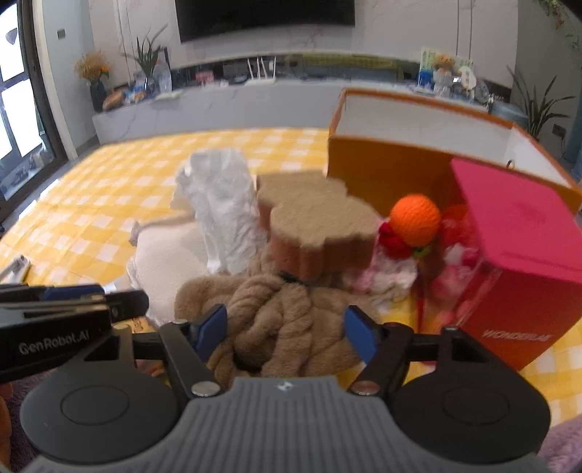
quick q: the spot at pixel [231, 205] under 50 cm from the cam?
Yes
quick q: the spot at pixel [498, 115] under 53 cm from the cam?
No
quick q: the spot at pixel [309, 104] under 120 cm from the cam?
No
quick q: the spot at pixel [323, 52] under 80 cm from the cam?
No
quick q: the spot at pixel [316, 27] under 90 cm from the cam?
No
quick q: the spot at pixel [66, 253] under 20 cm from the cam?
No
